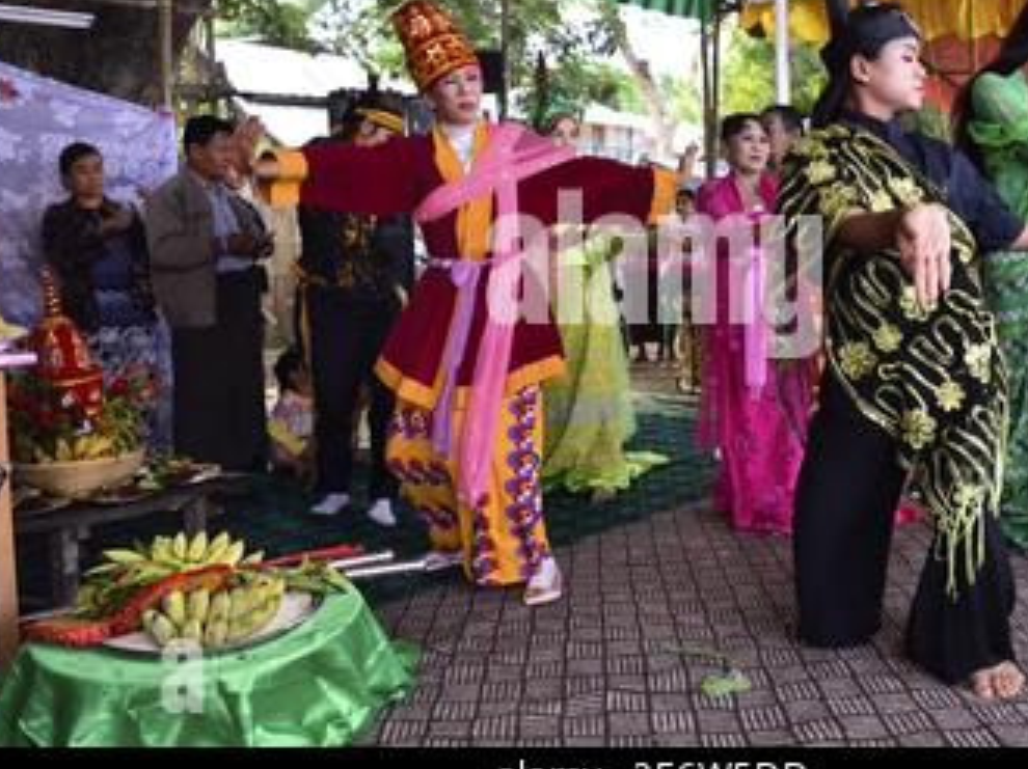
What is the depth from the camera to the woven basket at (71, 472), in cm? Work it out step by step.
Edges: (16, 479), (141, 467)
True span across the line of sight ~ 37.9 cm
Apparent span = sqrt((141 - 16)**2 + (479 - 467)**2) = 126 px
Focal length ~ 1120 px
Depth = focal length * true span / apparent span = 1120 * 37.9 / 126 = 336.9 cm
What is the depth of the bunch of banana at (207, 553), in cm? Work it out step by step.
Edges: (152, 556), (263, 550)
True span across the line of sight ~ 27.5 cm
Apparent span = sqrt((263 - 152)**2 + (556 - 550)**2) = 111 px
Depth = focal length * true span / apparent span = 1120 * 27.5 / 111 = 277.5 cm
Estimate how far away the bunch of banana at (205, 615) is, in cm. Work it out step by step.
Edges: (142, 619), (282, 603)
True span across the line of sight ~ 30.7 cm
Apparent span = sqrt((282 - 142)**2 + (619 - 603)**2) = 141 px
Depth = focal length * true span / apparent span = 1120 * 30.7 / 141 = 243.9 cm
